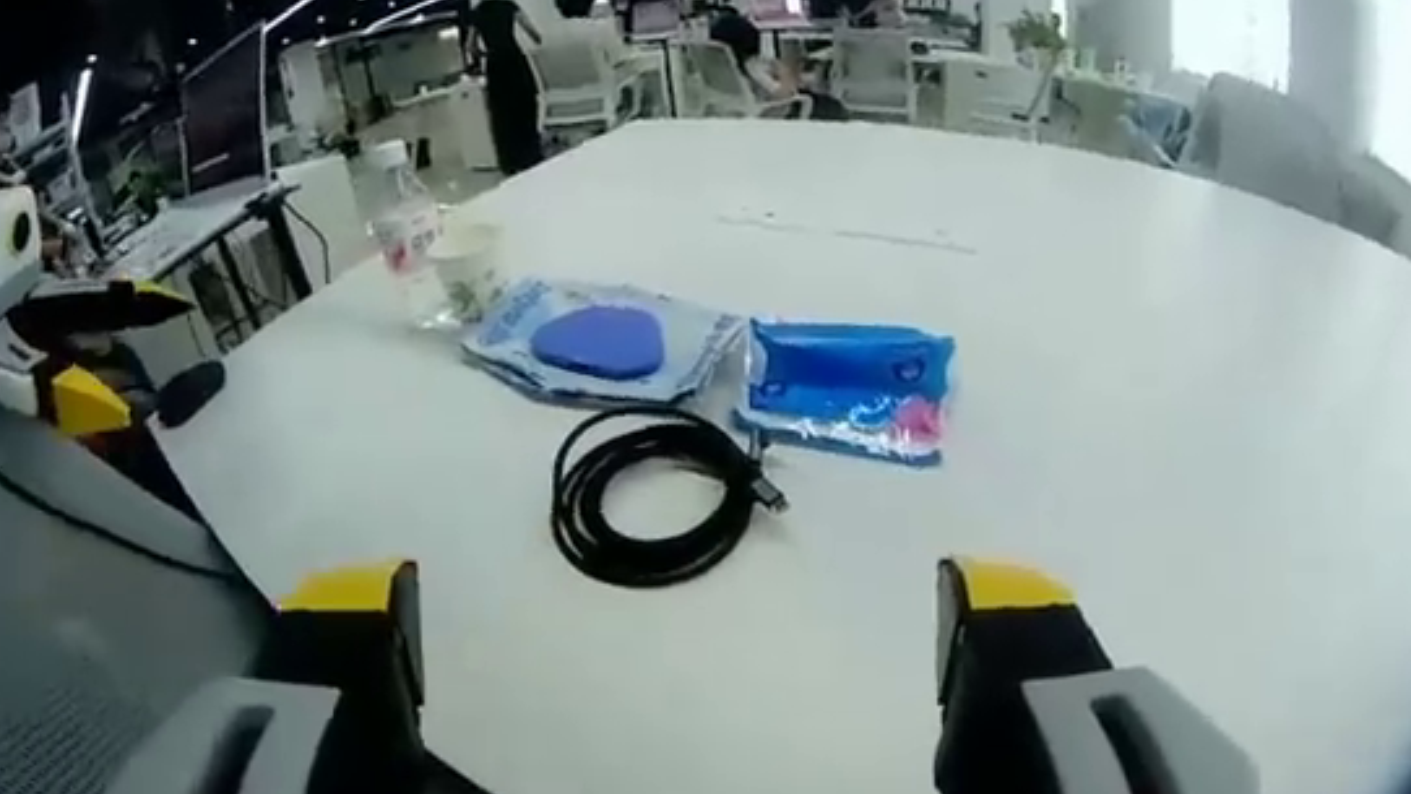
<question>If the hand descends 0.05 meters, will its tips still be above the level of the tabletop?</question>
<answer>Yes.</answer>
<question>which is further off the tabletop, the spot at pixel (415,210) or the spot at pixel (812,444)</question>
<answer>The spot at pixel (415,210).</answer>
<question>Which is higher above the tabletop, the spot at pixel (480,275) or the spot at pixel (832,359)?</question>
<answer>The spot at pixel (480,275).</answer>
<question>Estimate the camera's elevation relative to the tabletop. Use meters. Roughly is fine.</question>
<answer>Roughly 0.23 meters.</answer>
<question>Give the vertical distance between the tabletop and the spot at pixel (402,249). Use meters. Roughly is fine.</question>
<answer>Roughly 0.09 meters.</answer>
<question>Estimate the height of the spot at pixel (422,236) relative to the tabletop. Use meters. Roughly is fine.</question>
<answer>Roughly 0.09 meters.</answer>
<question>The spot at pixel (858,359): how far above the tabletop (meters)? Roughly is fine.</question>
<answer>Roughly 0.03 meters.</answer>
